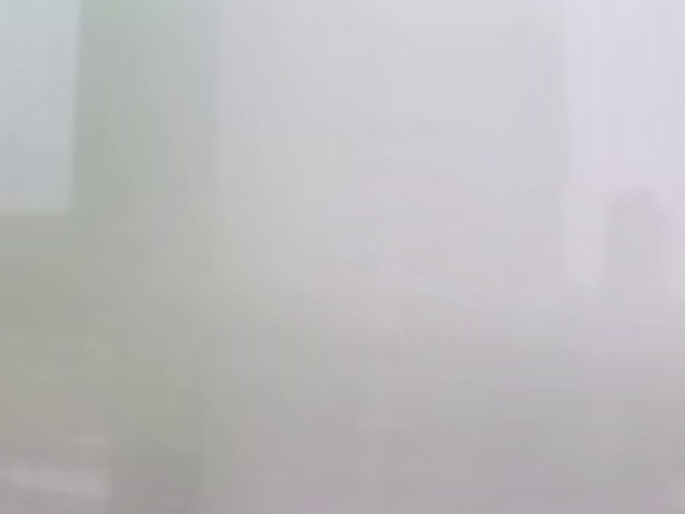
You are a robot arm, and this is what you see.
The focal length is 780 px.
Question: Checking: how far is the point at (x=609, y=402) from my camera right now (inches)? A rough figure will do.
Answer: 28

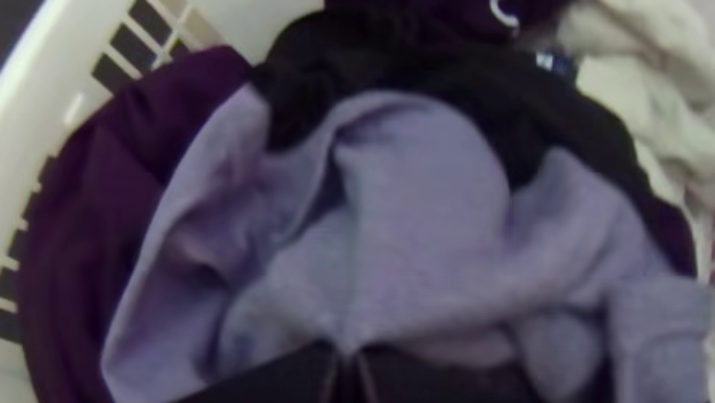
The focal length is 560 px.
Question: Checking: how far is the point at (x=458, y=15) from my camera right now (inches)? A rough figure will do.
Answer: 11

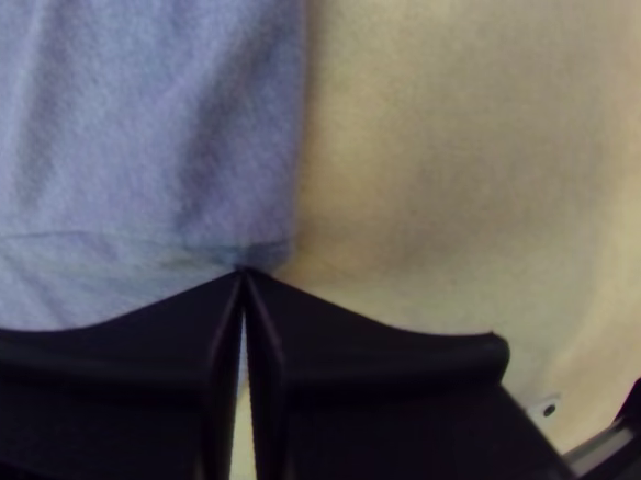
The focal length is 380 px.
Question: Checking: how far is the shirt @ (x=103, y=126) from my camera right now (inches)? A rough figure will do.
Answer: 4

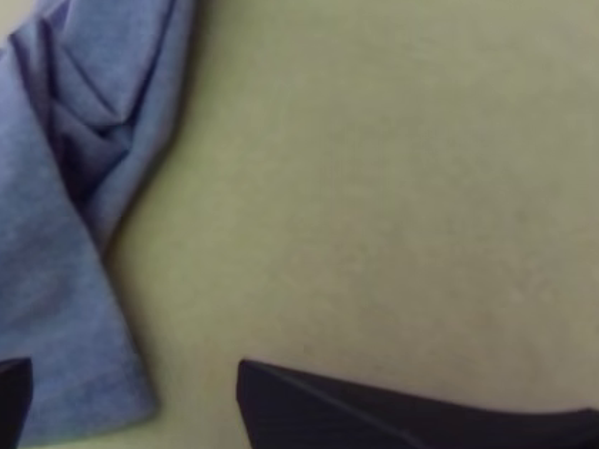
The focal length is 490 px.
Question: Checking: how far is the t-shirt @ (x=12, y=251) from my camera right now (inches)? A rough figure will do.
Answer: 5

